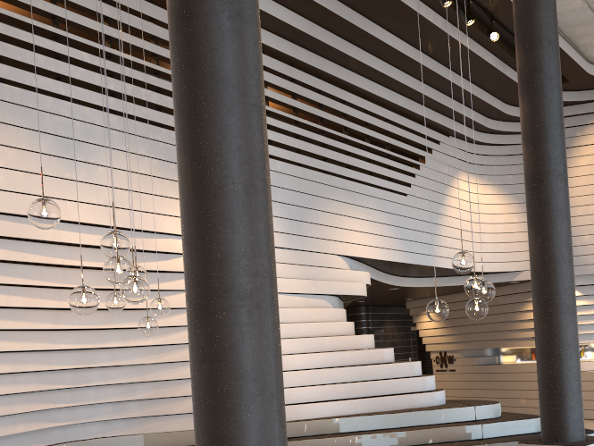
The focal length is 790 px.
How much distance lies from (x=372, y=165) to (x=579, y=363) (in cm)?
543

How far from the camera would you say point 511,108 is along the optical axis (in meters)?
14.3

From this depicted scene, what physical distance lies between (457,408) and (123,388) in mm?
3609

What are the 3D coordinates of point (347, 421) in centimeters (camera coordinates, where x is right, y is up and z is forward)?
(54, -211, 822)

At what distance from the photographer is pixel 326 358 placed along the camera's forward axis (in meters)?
8.80

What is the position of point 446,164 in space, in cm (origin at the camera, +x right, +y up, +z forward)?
(256, 100, 1369)

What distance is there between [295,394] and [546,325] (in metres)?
2.95

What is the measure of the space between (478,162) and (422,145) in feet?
6.54

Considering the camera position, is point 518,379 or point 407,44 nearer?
point 407,44

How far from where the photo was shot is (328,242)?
10231mm

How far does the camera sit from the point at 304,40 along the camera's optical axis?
10.0 metres

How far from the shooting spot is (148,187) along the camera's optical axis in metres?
7.76

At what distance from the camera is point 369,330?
1972 centimetres

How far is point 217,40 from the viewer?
3.23 m

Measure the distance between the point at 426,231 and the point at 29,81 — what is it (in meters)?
7.33

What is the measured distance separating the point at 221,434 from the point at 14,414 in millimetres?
4692

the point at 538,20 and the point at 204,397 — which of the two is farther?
the point at 538,20

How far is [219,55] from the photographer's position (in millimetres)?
3225

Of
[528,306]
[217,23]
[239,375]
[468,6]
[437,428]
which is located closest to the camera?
[239,375]

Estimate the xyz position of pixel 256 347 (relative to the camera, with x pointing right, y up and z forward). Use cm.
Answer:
(-16, -48, 306)

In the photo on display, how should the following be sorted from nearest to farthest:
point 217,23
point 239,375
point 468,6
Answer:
point 239,375 < point 217,23 < point 468,6

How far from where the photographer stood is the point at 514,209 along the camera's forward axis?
1469 cm

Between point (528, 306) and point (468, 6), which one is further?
point (528, 306)
